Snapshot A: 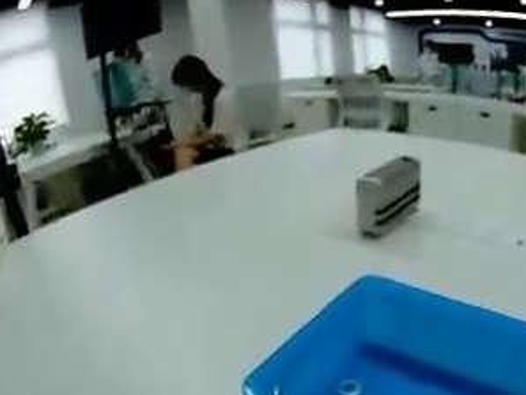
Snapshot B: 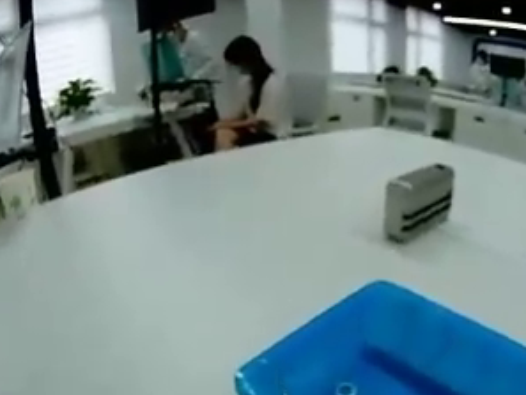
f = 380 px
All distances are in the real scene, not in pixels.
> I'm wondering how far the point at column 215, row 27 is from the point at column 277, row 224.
468.6cm.
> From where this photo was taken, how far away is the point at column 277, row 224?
44.5cm.
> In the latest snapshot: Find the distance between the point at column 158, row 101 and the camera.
180.1cm.
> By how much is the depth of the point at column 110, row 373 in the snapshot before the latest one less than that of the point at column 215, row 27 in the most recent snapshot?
425.8cm.
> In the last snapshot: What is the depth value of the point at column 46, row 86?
358.8cm.
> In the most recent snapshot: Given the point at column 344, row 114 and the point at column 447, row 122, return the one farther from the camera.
The point at column 344, row 114.
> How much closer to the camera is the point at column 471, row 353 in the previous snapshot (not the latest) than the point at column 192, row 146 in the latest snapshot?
215.4cm.
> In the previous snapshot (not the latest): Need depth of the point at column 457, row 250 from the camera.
35.2cm.
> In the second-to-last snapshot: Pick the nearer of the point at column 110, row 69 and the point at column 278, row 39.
The point at column 110, row 69.
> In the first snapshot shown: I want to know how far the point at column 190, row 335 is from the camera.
27.4cm.
